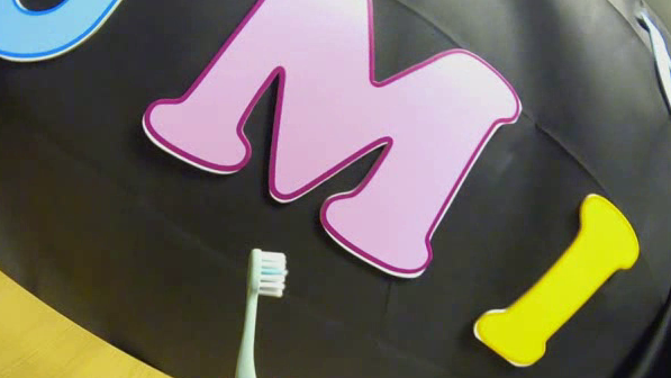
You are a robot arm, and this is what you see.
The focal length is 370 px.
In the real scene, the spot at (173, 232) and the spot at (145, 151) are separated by 109 millimetres, point to point.
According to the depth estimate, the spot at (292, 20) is 354 millimetres from the camera.
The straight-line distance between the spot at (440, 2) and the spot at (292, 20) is 199 millimetres.
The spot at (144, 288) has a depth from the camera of 378 millimetres.
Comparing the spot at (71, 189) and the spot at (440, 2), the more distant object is the spot at (440, 2).
